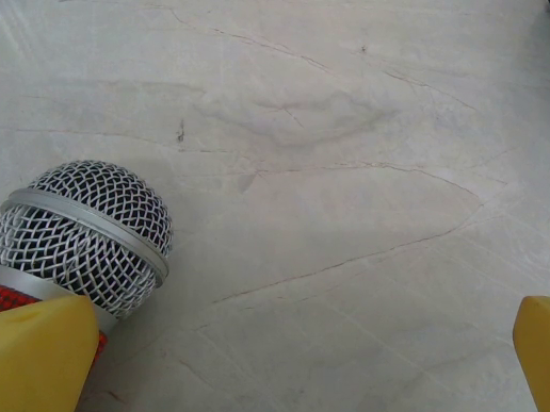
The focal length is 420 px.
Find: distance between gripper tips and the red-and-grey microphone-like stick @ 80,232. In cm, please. 6.4 cm.
